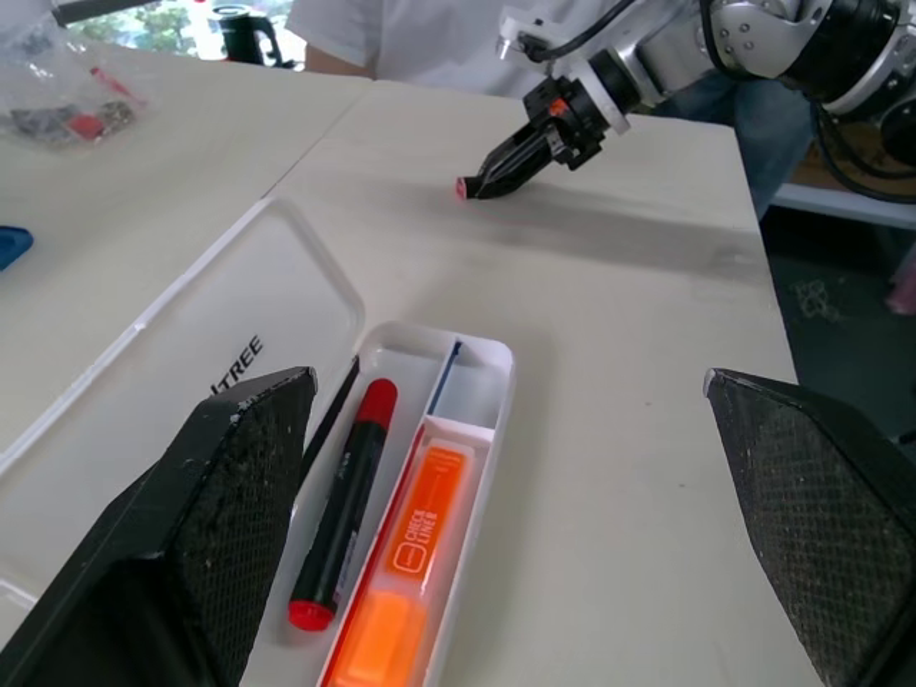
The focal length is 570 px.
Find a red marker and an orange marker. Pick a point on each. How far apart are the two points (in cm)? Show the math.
Red marker: pixel (319, 586), depth ≈ 21.8 cm
Orange marker: pixel (392, 626), depth ≈ 21.2 cm
Offset in the image plane ≈ 3.1 cm
Depth offset = 21.8 − 21.2 = 0.6 cm
Straight-line distance = √(offset in the image plane² + depth offset²) = √(3.1² + 0.6²) = 3.2 cm
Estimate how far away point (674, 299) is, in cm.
38.0
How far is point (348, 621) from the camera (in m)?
0.21
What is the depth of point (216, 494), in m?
0.07
